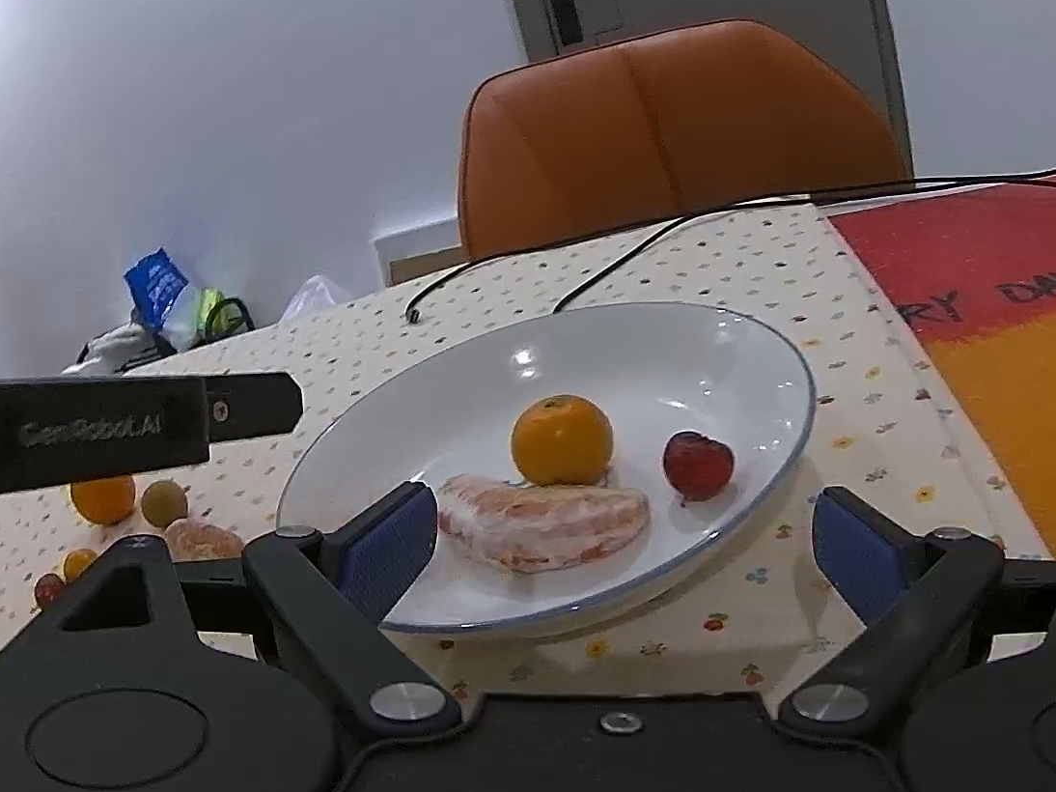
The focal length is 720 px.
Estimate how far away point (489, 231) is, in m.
0.650
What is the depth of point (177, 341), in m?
1.740
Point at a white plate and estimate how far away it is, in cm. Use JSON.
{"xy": [661, 370], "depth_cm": 32.3}
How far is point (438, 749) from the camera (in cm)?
5.0
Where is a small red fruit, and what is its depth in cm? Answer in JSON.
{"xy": [699, 466], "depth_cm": 24.5}
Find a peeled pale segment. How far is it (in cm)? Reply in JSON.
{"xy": [516, 527], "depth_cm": 23.4}
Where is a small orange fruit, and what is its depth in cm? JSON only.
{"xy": [560, 440], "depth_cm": 26.8}
